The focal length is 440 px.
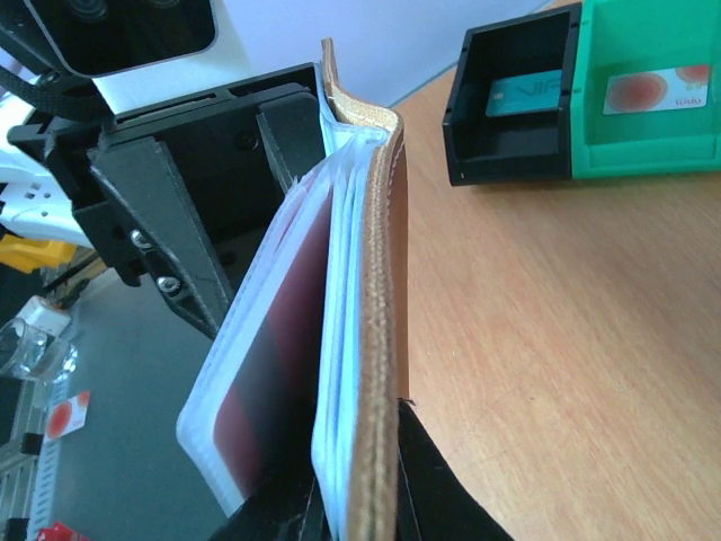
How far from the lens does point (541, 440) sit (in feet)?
1.147

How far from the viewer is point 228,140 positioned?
0.144 meters

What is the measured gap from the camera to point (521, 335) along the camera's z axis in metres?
0.396

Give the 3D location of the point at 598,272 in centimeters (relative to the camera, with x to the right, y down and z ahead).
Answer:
(21.3, 0.4, 38.8)

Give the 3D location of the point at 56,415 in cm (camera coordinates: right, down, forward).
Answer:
(-45.3, 22.3, 66.0)

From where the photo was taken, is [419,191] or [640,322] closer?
[640,322]

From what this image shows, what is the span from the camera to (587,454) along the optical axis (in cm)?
33.0

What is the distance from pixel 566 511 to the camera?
0.321 m

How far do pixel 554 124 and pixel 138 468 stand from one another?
2.065ft

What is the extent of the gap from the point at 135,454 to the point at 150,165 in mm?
542

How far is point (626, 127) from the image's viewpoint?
1.429ft

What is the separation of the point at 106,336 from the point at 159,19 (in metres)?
0.683

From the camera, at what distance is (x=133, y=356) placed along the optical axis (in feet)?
2.099

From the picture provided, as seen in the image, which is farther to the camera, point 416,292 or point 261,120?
point 416,292

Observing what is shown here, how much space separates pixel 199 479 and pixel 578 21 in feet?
2.019

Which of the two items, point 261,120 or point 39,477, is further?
point 39,477

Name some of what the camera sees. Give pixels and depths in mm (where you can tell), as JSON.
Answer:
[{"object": "card holder", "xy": [383, 282]}, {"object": "counter", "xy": [563, 338], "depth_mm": 377}]

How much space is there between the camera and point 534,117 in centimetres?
49.0
